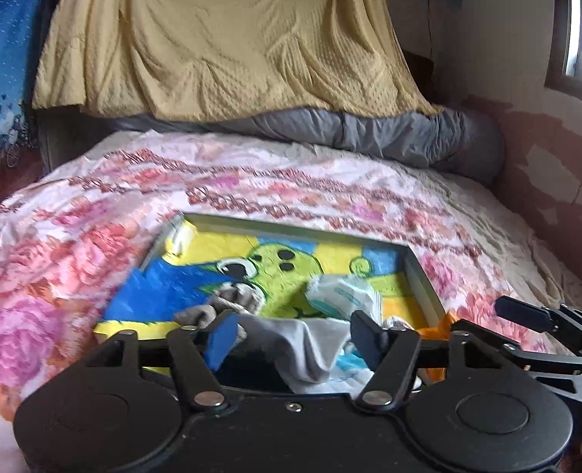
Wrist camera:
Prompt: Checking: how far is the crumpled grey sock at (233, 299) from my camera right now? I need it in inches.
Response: 10 inches

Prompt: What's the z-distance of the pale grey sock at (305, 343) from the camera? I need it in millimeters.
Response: 199 millimeters

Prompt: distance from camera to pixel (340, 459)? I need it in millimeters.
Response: 41 millimeters

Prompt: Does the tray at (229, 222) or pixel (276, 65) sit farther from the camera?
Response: pixel (276, 65)

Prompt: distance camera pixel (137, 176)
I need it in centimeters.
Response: 55 centimeters

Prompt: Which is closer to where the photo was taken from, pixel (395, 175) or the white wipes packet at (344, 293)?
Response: the white wipes packet at (344, 293)

